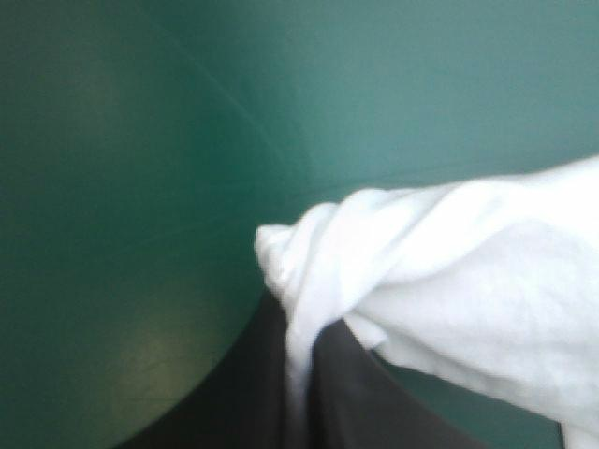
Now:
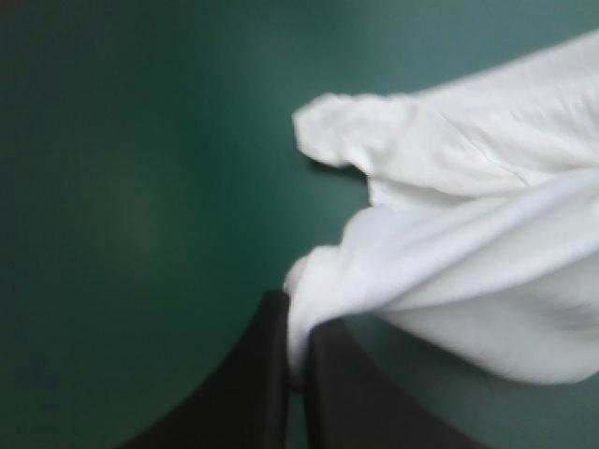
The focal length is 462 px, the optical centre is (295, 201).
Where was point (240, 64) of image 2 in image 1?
out of view
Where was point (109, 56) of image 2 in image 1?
out of view
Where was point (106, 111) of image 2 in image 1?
out of view
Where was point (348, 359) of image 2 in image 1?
on the gripper
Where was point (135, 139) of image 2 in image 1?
out of view
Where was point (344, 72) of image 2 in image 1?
out of view
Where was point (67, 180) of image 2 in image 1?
out of view
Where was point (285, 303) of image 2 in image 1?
on the gripper
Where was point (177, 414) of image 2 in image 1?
on the gripper
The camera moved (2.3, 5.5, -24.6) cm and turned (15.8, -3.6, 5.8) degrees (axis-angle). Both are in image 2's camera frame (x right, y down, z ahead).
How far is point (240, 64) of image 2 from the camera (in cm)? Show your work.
Match in image 1: out of view, so can't triangulate
Depth ≈ 46.2 cm
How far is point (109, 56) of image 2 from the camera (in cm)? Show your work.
Match in image 1: out of view, so can't triangulate
Depth ≈ 50.1 cm
